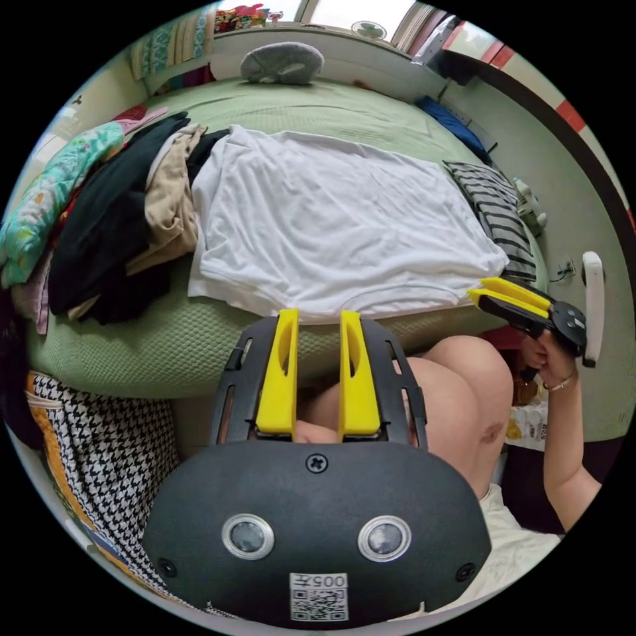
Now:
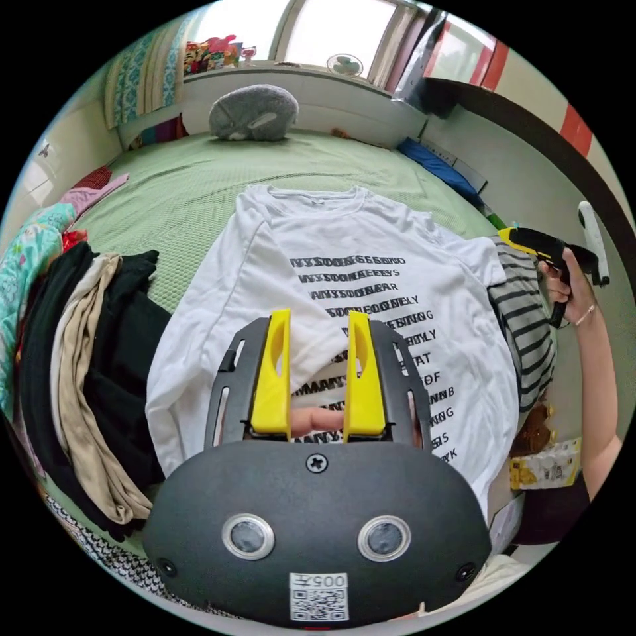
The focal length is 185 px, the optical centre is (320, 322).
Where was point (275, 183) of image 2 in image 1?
[308, 109]
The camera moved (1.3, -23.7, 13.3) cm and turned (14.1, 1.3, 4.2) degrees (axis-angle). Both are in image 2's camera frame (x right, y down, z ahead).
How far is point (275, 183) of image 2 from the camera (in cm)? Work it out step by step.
Match in image 1: (308, 109)
Lens distortion: too large to triangulate
Estimated depth ≈ 36.3 cm
